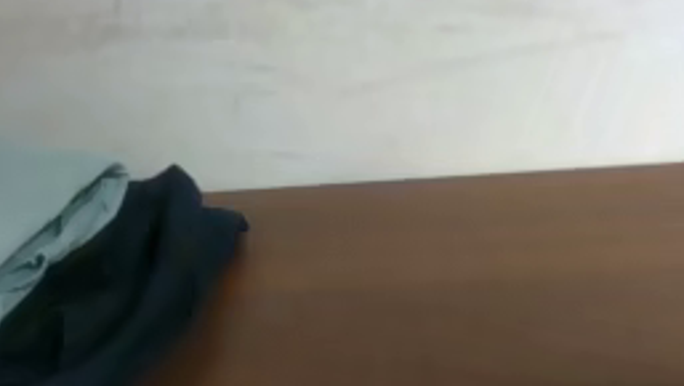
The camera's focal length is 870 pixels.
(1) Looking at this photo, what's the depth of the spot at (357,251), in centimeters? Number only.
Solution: 53.5
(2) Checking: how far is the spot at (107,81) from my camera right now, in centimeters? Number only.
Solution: 60.5
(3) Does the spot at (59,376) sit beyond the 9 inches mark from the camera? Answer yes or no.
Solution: Yes.
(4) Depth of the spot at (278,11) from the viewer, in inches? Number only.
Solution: 23.0
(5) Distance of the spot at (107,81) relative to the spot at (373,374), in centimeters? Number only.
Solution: 30.7
